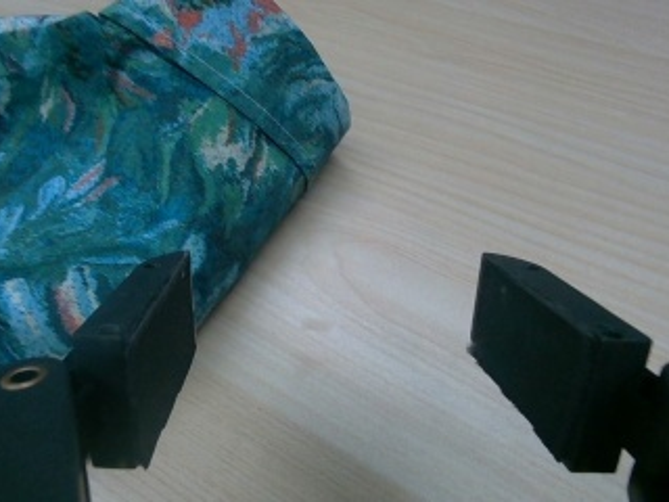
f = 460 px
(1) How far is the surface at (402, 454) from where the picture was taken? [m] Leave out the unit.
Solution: 0.138
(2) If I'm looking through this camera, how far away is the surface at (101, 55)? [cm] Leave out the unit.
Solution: 15.7
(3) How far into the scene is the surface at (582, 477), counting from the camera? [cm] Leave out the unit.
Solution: 13.7
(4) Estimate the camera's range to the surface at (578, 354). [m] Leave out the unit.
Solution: 0.073
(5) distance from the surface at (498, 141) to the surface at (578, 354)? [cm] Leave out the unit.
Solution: 17.7
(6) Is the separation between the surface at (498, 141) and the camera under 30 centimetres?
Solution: Yes.
